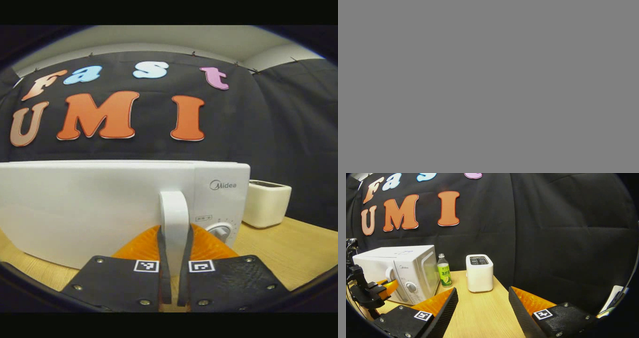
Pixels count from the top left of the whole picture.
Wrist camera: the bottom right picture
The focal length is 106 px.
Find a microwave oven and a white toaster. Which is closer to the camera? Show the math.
Microwave oven: pixel (402, 269), depth ≈ 26.9 cm
White toaster: pixel (479, 273), depth ≈ 44.7 cm
Depths: 26.9 < 44.7
Closer to the camera: microwave oven
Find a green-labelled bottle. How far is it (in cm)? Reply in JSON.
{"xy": [444, 271], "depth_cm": 50.1}
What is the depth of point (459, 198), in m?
0.754
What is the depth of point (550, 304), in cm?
8.1
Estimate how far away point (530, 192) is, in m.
0.696
